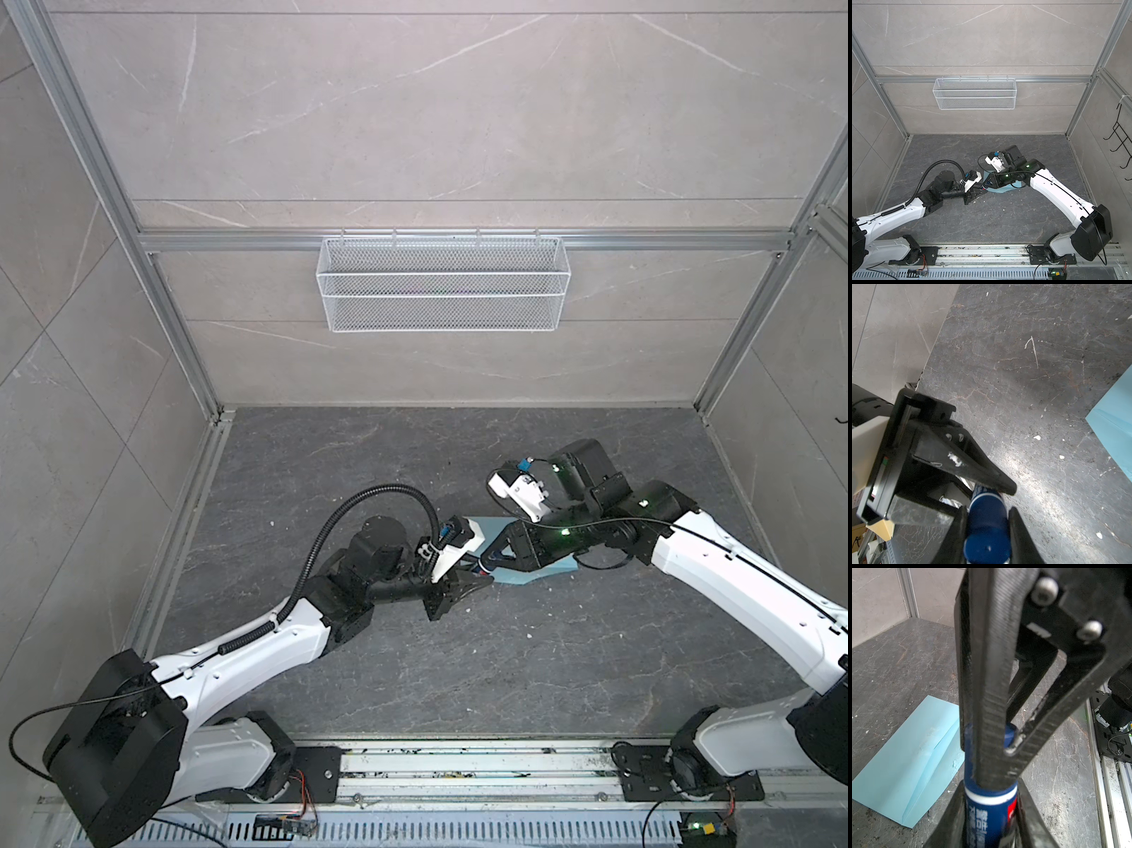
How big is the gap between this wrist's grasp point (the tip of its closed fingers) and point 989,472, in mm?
28

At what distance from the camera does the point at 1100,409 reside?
0.24 metres

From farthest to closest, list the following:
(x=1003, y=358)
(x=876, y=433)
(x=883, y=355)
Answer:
(x=883, y=355) → (x=1003, y=358) → (x=876, y=433)

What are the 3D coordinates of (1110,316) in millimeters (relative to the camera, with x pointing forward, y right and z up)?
(248, 184, 157)

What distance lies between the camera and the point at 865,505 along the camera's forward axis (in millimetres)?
116

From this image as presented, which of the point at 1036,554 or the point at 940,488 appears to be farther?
the point at 940,488

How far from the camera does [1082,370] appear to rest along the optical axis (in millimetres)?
263

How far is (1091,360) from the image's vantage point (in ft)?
0.84

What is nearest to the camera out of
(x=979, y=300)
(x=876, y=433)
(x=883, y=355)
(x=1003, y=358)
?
(x=876, y=433)

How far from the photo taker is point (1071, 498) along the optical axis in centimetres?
25.5

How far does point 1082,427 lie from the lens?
256 millimetres

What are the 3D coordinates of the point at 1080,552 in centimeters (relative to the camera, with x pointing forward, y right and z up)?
(24.1, 13.5, -18.4)

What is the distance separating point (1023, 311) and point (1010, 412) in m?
0.21

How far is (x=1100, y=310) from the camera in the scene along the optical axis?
25.6 centimetres

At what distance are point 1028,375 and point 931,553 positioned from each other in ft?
1.71

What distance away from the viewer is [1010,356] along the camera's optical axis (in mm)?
353

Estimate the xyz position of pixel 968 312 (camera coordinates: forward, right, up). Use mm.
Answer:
(457, -70, 304)

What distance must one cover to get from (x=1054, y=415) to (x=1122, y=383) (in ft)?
0.34

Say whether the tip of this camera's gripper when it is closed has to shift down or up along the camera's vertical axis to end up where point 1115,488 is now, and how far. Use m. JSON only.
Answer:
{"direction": "down", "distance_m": 0.035}

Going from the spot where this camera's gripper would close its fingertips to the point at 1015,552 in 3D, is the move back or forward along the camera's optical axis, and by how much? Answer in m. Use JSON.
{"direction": "back", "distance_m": 0.032}

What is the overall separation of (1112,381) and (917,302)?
612 millimetres

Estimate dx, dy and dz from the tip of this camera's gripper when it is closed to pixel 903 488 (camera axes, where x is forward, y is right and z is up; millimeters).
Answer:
(21, -63, 6)

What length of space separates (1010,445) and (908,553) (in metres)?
0.52

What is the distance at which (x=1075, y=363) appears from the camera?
0.889ft

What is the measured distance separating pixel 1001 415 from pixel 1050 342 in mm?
165

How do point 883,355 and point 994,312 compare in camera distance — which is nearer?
point 994,312

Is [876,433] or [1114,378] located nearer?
[876,433]
